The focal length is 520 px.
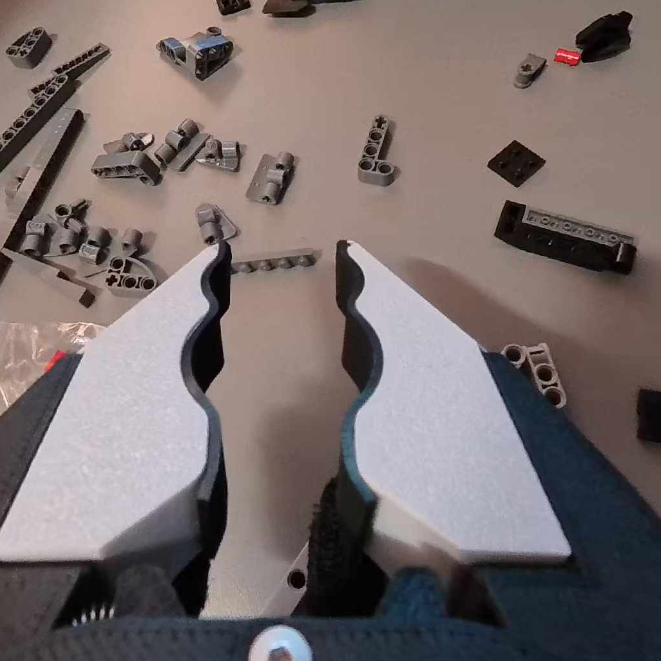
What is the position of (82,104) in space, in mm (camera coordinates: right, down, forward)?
(-129, -118, 251)

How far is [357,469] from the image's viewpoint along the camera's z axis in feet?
0.24

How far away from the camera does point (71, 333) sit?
7.98 inches

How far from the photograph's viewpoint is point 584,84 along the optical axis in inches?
9.25

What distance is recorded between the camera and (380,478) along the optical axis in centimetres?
7.3

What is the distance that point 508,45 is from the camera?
0.25 m

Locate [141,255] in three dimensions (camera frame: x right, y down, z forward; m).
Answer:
(-0.084, -0.033, 0.217)

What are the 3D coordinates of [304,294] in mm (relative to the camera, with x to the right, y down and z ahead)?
(-12, -15, 207)

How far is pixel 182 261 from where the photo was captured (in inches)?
8.48

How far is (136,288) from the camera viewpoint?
0.20m

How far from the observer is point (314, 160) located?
0.23 meters

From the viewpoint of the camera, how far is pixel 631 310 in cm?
19.8

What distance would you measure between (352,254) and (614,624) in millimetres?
85
